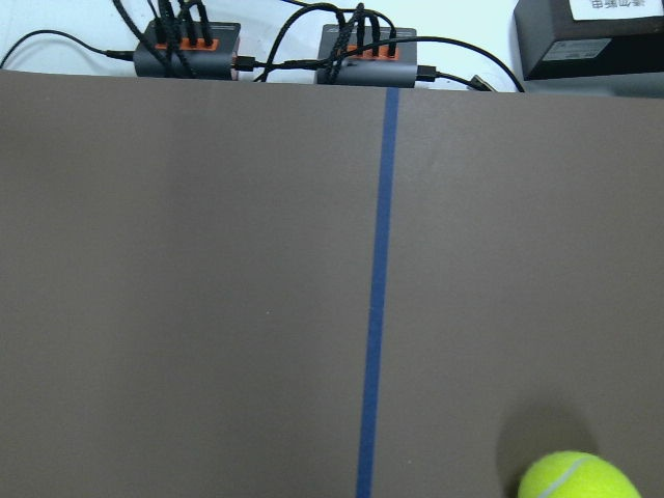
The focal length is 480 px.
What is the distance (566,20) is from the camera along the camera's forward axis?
0.412m

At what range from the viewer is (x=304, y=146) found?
358 millimetres

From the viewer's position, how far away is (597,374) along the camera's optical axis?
326 millimetres

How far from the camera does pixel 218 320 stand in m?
0.337

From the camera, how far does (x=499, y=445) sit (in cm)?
31.9

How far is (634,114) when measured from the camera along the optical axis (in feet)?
1.177

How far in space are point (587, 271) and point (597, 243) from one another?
2.2 centimetres

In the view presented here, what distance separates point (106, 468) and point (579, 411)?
1.051 feet

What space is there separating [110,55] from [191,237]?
0.240 meters

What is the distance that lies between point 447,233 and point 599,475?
0.171m

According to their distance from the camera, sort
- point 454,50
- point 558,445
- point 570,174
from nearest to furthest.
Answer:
1. point 558,445
2. point 570,174
3. point 454,50

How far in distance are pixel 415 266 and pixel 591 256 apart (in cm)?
12.6

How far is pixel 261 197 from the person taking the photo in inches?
13.85

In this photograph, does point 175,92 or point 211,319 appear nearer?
point 211,319

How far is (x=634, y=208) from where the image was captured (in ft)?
1.138

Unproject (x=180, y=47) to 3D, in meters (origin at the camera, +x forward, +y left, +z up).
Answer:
(0.413, 0.132, 0.173)

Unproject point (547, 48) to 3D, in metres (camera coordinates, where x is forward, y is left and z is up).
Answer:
(0.423, -0.190, 0.176)

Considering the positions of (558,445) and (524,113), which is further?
(524,113)

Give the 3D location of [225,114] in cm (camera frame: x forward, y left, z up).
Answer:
(36.4, 8.1, 10.1)

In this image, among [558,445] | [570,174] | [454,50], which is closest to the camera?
[558,445]

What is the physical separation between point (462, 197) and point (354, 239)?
8.5cm

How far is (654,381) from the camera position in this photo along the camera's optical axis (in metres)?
0.324

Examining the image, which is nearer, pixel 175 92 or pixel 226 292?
pixel 226 292
